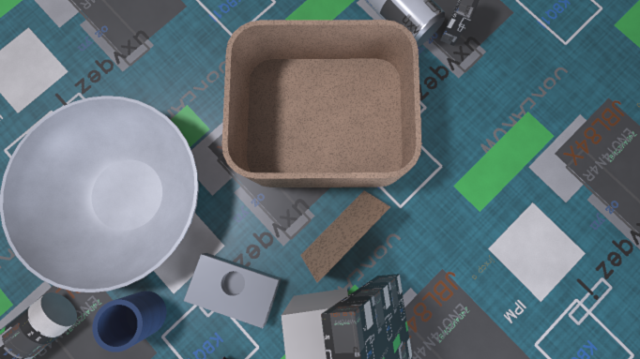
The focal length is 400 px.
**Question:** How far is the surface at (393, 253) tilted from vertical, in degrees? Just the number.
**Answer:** 90

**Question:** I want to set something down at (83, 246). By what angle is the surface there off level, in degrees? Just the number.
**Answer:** 38

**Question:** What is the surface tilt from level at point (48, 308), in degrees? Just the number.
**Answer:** 89

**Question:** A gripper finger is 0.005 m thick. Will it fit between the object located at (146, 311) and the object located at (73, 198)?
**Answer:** yes

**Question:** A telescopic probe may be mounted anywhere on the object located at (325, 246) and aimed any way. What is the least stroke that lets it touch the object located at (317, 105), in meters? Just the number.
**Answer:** 0.004

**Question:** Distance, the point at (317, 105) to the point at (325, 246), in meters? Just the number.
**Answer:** 0.161

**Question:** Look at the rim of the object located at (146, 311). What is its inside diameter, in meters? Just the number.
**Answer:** 0.038

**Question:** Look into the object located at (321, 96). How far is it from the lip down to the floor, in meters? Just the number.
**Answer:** 0.082

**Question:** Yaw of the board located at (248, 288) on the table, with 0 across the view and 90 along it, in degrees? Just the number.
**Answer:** 18

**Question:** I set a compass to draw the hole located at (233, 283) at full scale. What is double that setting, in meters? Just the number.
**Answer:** 0.025

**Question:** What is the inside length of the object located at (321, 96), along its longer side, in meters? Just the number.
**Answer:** 0.178

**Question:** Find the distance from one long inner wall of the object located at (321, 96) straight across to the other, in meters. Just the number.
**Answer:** 0.148

